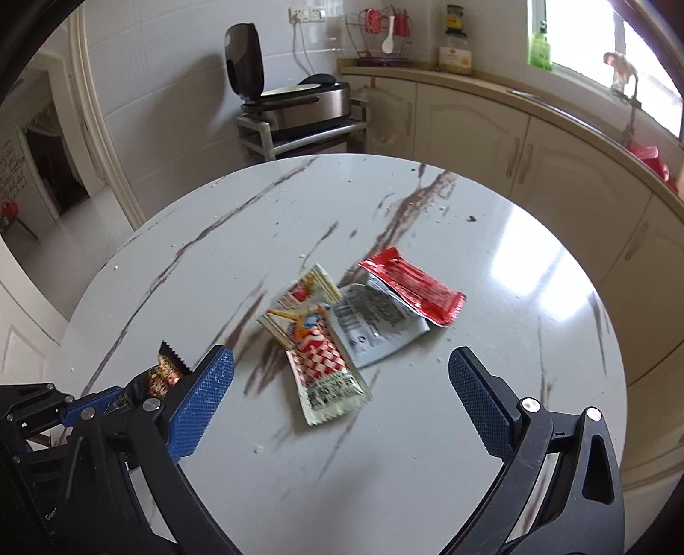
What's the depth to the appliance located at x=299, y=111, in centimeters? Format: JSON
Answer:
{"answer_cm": 70.4}
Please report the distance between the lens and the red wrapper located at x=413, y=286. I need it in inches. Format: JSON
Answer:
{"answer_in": 7.1}
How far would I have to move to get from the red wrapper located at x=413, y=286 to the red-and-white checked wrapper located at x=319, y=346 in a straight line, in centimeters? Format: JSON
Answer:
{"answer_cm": 7.7}
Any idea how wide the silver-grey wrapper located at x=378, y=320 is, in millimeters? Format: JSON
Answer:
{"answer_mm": 46}
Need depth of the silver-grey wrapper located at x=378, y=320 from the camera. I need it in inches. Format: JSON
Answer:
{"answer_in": 6.6}
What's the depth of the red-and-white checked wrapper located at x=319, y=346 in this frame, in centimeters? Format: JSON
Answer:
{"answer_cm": 16.1}
